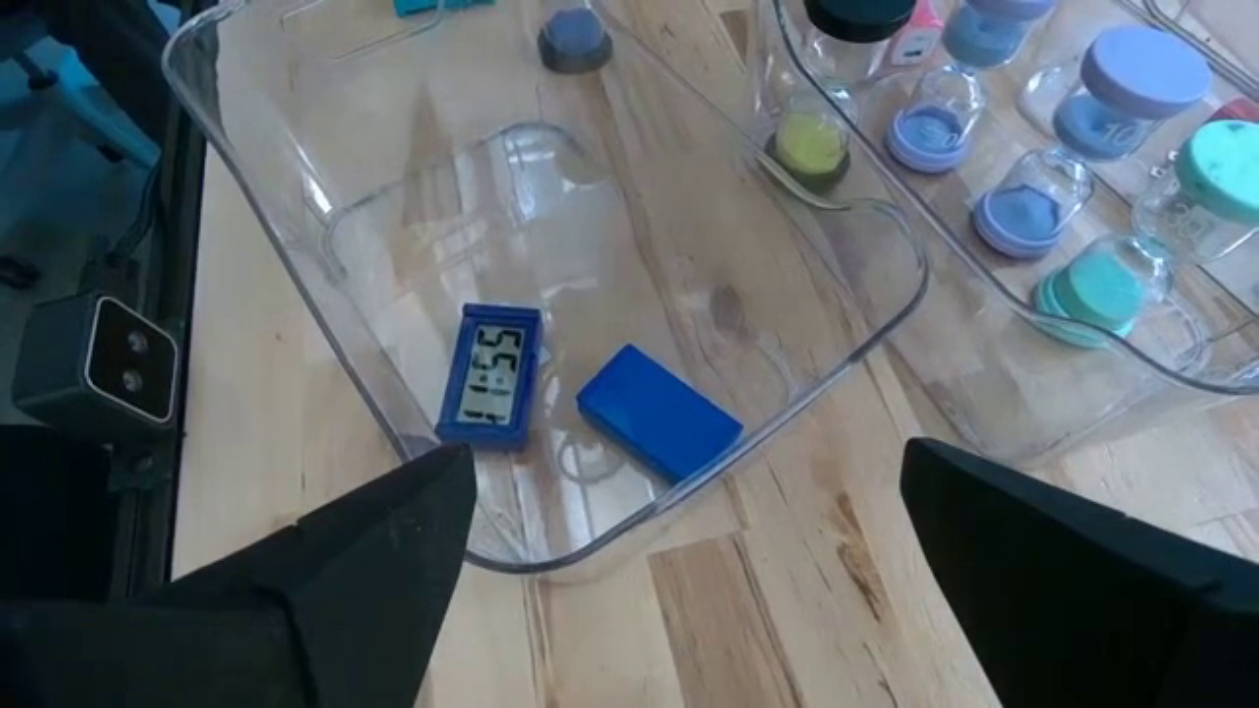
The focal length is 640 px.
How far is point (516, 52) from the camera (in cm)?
39.2
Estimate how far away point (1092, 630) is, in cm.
6.8
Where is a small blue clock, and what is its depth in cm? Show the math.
Pixel: (486, 402)
Edge pixels: (452, 370), (533, 382)
Span in pixels = sqrt((533 - 452)^2 + (382 - 370)^2) = 82 px
True span ≈ 3.5 cm
Depth = focal length * true span / span in pixels = 640 * 3.5 / 82 = 27.3 cm
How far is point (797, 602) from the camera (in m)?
0.246
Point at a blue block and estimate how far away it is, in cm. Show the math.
Pixel: (640, 404)
Edge pixels: (597, 373), (713, 458)
Span in pixels = sqrt((713 - 597)^2 + (458 - 373)^2) = 144 px
True span ≈ 5.9 cm
Depth = focal length * true span / span in pixels = 640 * 5.9 / 144 = 26.2 cm
